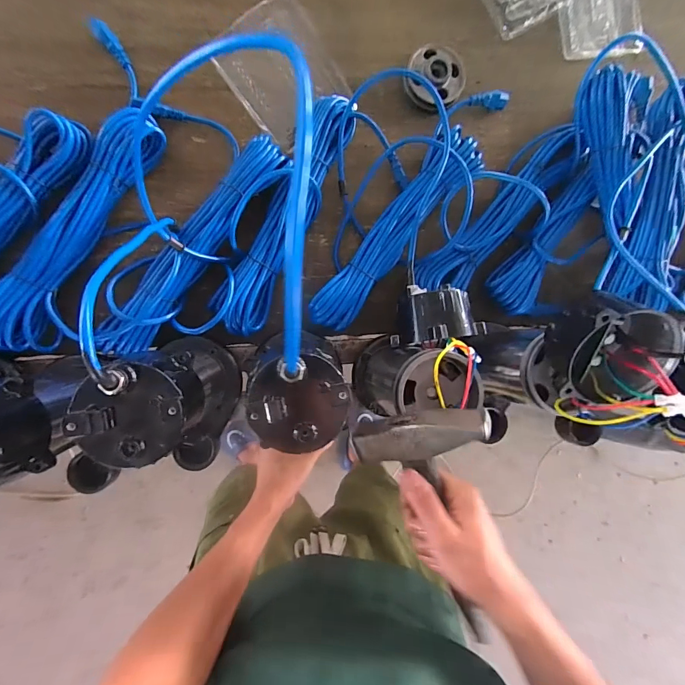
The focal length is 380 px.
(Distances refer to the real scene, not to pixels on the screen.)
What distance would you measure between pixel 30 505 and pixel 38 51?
4.454 ft

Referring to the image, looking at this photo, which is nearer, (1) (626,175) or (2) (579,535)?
(1) (626,175)

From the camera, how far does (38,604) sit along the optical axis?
1266 mm

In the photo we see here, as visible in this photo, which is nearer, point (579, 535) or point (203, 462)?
point (203, 462)

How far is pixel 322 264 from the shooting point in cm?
55.5

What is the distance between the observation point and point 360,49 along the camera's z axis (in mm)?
570

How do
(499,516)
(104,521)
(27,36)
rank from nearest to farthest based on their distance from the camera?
(27,36), (104,521), (499,516)

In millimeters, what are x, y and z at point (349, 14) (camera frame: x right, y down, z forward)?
(9, -489, 567)

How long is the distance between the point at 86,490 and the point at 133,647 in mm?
222

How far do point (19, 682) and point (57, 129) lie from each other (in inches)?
70.55

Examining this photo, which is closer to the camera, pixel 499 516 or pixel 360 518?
pixel 360 518

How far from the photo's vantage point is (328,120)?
505mm

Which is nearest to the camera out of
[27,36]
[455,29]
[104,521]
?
[27,36]

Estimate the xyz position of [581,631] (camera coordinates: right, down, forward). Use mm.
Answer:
(983, 1195, 1599)

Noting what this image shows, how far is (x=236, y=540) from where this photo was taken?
0.40 meters

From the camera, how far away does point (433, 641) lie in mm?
345

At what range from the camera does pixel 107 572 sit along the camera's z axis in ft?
4.03

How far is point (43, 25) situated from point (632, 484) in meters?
2.16

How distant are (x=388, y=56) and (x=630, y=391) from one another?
1.857 feet

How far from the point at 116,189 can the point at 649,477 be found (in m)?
2.09

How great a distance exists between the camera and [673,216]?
528 mm

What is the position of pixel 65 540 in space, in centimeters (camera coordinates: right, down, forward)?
(-95.4, 68.2, 128.0)

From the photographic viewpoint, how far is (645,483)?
5.293 ft
